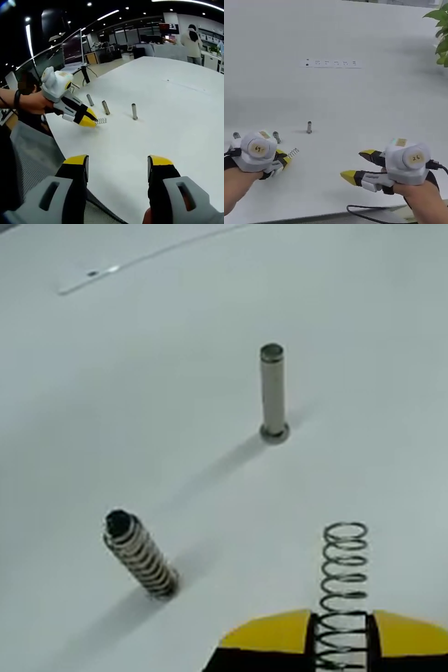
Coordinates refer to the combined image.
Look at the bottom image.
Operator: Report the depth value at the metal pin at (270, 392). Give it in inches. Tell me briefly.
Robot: 7.7 inches from the camera.
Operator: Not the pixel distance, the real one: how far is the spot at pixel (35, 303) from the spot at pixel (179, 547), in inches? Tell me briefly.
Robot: 14.2 inches or so.
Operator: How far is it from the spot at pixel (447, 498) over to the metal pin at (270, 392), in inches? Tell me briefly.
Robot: Looks like 4.3 inches.
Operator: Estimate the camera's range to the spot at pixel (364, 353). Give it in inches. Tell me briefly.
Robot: Close to 10.4 inches.
